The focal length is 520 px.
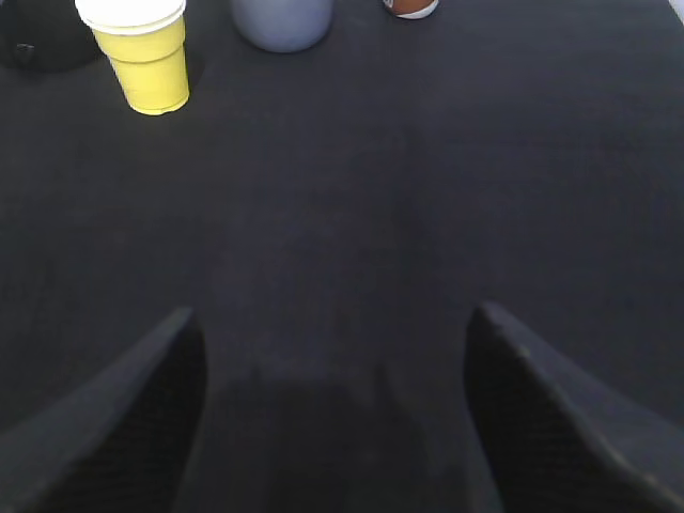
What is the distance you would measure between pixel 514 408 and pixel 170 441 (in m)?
0.060

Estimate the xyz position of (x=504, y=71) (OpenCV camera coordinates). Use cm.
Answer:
(13.0, -13.4, 42.6)

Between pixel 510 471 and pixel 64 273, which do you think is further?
pixel 64 273

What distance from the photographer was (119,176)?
352mm

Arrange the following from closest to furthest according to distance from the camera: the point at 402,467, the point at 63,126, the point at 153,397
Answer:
the point at 153,397, the point at 402,467, the point at 63,126

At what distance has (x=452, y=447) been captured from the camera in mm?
251

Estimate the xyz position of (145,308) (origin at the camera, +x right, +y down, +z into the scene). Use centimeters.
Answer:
(-11.0, 4.0, 29.3)

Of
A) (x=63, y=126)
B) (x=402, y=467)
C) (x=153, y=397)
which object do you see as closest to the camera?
(x=153, y=397)

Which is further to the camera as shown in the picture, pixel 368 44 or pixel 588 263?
pixel 368 44

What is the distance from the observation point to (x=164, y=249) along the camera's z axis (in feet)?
1.039

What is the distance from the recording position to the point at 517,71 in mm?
426

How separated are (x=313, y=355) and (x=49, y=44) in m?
0.336

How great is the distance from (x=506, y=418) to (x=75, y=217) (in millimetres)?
311

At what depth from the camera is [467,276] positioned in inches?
12.14

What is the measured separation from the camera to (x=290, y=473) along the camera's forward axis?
0.243 meters

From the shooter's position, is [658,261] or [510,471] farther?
[658,261]

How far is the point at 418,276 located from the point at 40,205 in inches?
9.55

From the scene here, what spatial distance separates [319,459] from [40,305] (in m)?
0.177

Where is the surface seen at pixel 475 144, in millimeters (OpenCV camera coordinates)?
(93, -66, 375)

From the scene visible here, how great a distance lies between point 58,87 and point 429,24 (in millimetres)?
310

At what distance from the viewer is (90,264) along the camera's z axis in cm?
31.0

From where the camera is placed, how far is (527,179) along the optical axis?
355 mm

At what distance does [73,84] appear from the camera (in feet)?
1.341
